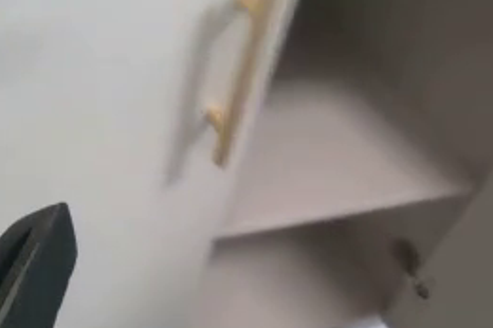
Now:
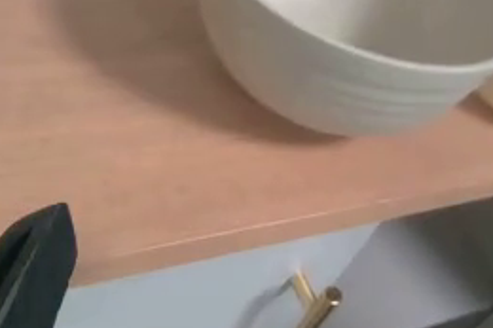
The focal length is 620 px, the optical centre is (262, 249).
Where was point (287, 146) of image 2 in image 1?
out of view
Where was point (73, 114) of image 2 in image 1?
out of view
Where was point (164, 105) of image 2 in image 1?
out of view
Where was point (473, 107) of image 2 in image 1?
out of view
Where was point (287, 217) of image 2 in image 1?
out of view
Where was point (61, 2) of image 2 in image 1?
out of view
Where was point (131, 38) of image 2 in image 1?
out of view
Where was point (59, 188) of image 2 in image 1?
out of view
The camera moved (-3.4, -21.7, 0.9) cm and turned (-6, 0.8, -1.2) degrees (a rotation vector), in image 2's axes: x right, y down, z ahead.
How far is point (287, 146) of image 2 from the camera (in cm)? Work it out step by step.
In image 1: out of view, so can't triangulate
Depth ≈ 26.6 cm
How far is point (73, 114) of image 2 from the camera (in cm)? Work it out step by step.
In image 1: out of view, so can't triangulate
Depth ≈ 23.7 cm
